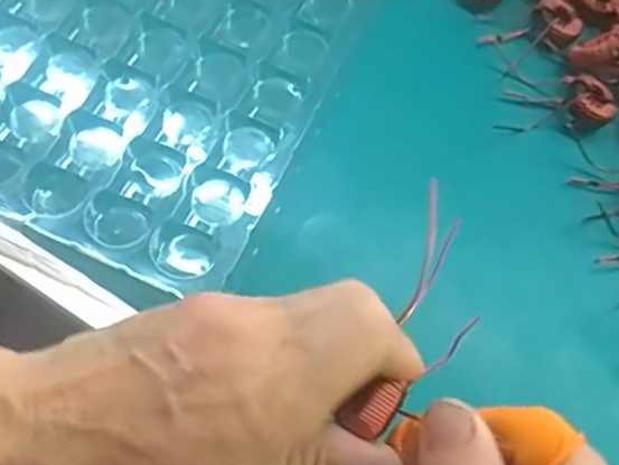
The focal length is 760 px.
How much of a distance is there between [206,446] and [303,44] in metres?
0.27

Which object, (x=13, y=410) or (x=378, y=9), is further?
(x=378, y=9)

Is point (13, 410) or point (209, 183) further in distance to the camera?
point (209, 183)

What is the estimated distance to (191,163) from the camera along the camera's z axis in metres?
0.36

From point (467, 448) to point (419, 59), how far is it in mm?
257

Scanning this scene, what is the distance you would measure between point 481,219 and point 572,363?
0.08 m

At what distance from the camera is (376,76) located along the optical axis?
16.19 inches

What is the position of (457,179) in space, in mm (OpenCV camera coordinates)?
(75, -26, 396)

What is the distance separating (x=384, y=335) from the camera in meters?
0.21

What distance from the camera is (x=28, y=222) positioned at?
33.9 centimetres

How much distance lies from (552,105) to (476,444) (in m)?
0.25

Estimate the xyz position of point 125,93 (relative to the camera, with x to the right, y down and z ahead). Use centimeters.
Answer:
(-9.6, -7.2, 39.9)

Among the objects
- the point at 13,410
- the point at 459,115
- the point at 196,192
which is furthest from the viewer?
the point at 459,115

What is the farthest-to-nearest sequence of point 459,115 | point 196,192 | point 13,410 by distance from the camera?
point 459,115, point 196,192, point 13,410

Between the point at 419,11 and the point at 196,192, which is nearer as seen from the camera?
the point at 196,192

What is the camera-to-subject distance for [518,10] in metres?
0.44

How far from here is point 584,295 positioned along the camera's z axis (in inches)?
14.90

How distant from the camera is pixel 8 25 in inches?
15.68

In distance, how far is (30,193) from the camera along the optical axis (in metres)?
0.36

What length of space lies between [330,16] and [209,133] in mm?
98

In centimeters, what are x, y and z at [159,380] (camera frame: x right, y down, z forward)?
(-4.1, 4.1, 20.4)

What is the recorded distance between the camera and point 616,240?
38.9cm

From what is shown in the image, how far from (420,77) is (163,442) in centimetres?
27.4
